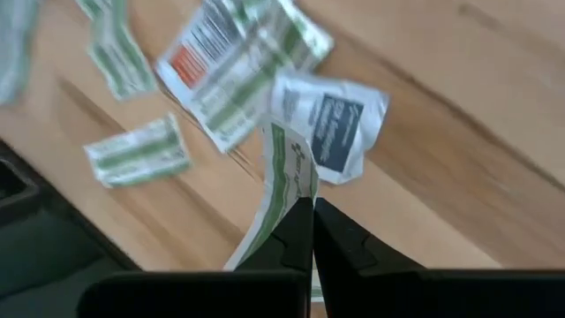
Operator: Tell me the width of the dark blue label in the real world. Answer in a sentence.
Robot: The span of the dark blue label from edge to edge is 20 millimetres.
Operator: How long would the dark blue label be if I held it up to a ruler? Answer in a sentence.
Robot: Based on the photo, the length of the dark blue label is estimated at 35 millimetres.
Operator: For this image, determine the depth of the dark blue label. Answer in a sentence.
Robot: The estimated depth of the dark blue label from the camera is 139 millimetres.
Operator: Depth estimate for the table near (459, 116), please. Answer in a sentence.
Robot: The table is at a depth of 121 millimetres.
